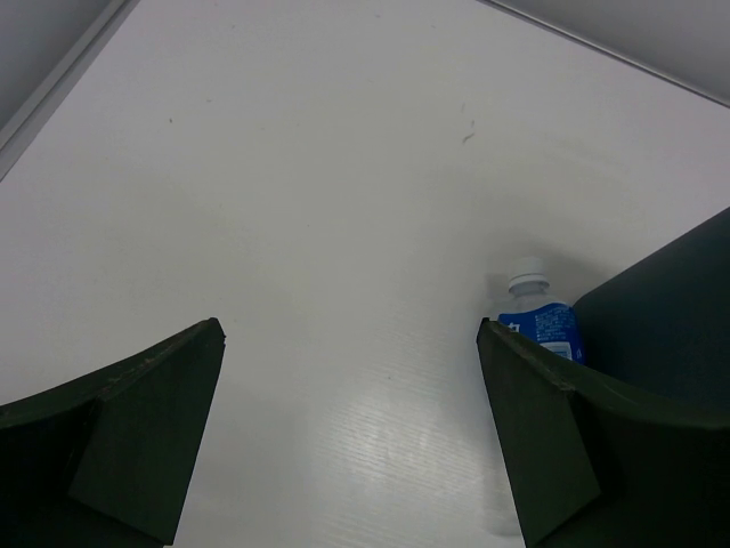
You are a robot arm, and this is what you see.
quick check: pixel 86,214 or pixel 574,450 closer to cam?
pixel 574,450
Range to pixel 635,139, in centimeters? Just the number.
50.8
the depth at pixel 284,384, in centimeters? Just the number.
32.6
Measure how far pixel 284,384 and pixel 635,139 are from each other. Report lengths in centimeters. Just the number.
47.3
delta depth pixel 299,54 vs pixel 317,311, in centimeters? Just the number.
9.4
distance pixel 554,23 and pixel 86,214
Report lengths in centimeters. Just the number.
56.7
